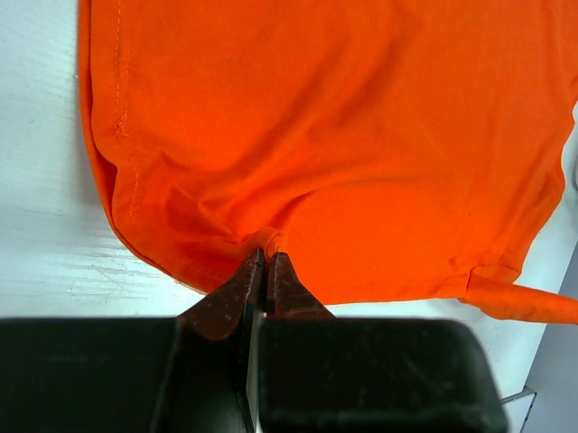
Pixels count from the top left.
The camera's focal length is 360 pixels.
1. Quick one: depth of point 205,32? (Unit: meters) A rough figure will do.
about 0.19 meters
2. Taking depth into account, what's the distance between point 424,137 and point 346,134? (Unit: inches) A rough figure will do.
about 4 inches
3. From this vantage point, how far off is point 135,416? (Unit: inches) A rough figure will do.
about 1 inch
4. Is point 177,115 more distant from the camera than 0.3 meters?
no
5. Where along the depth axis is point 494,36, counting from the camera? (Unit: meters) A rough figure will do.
about 0.35 meters
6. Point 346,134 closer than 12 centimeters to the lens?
no
